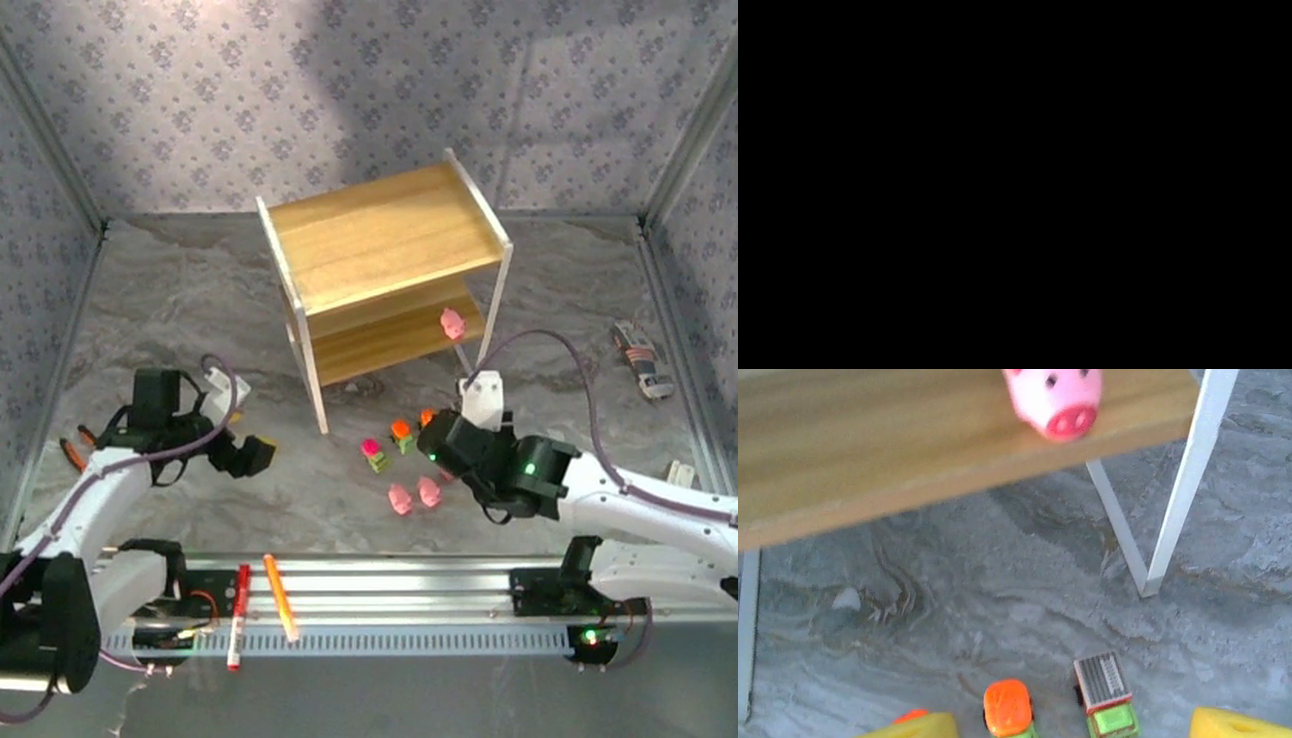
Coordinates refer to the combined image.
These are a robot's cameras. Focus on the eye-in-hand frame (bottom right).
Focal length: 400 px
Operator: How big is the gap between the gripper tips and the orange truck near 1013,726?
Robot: 13.6 cm.
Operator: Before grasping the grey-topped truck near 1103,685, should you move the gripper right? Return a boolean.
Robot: True
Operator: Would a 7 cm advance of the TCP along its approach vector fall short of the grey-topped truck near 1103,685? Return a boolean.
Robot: True
